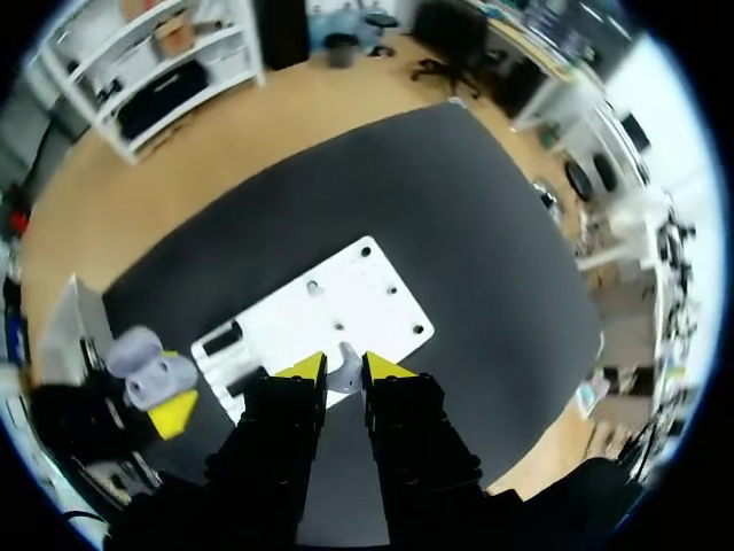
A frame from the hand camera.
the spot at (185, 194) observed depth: 1.115 metres.
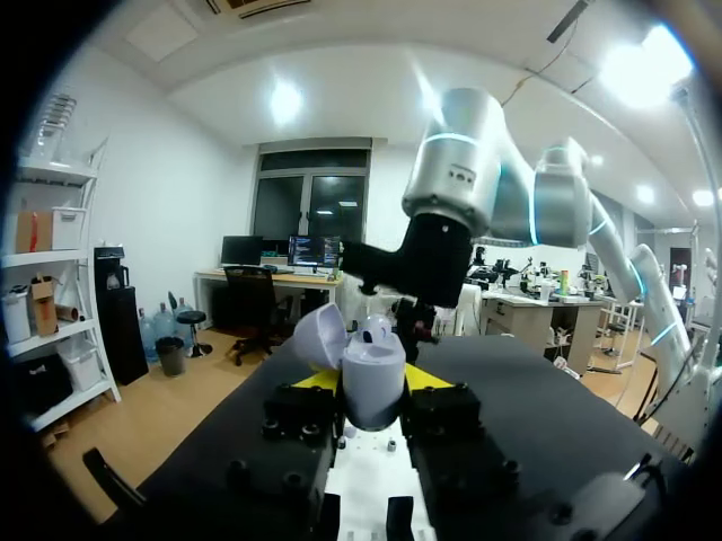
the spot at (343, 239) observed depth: 3.032 metres.
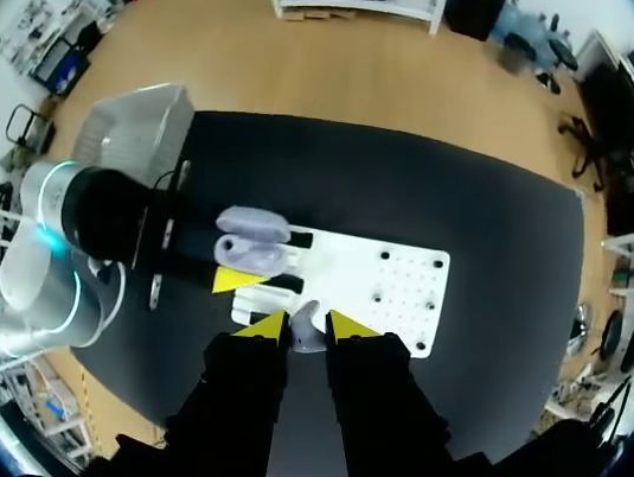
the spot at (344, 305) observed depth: 0.337 metres.
